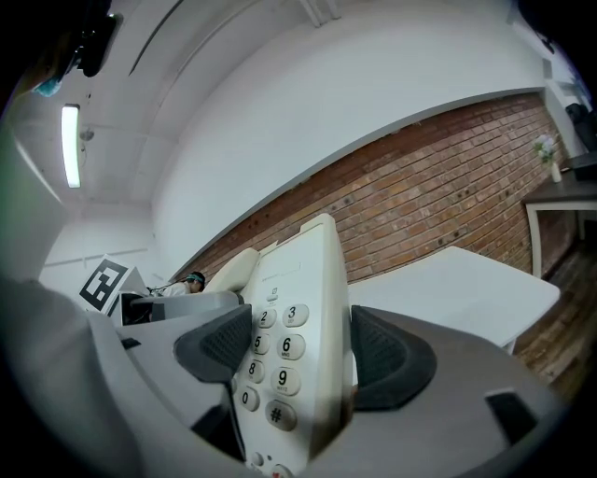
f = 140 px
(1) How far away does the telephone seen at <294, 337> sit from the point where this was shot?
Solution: It's about 7.0 cm away.
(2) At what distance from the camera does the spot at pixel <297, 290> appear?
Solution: The camera is 9.1 cm from the spot at pixel <297, 290>.
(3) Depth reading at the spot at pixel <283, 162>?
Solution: That's 74.3 cm.
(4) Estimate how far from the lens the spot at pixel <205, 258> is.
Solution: About 146.9 cm from the camera.
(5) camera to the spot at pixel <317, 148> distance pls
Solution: About 65.6 cm.
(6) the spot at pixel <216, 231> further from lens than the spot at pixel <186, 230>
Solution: no
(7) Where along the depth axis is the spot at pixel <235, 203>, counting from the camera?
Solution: 92.8 cm.
